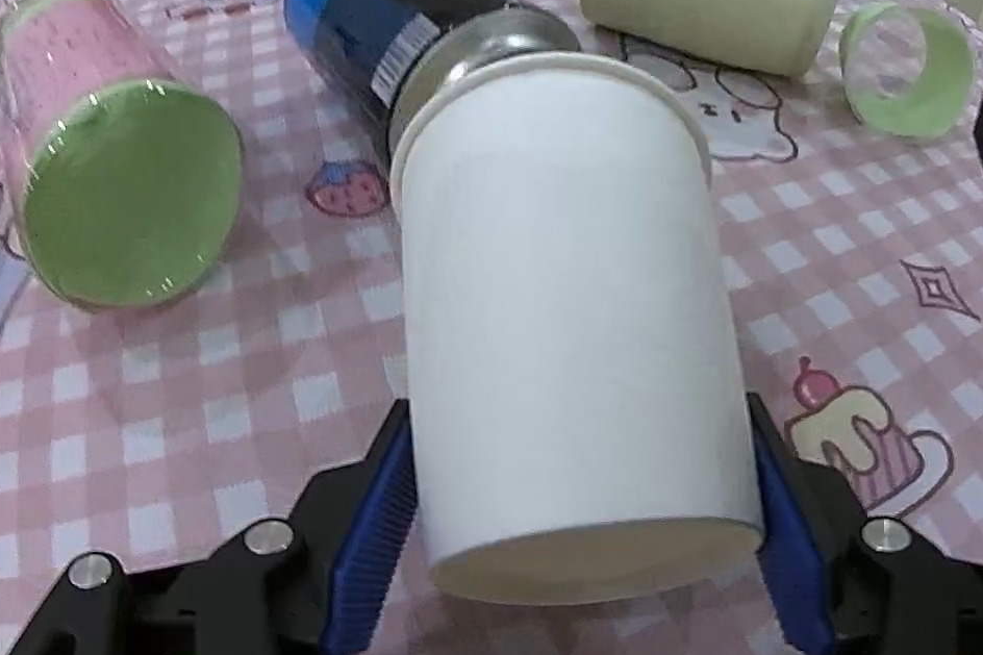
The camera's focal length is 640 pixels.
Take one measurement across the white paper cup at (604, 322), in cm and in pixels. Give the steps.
True size ~ 5.4 cm
Edges: (407, 350), (728, 306)
Apparent size = sqrt((728 - 407)**2 + (350 - 306)**2) = 324 px
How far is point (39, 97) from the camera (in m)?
0.12
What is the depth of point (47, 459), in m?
0.12
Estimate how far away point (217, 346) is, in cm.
15.2
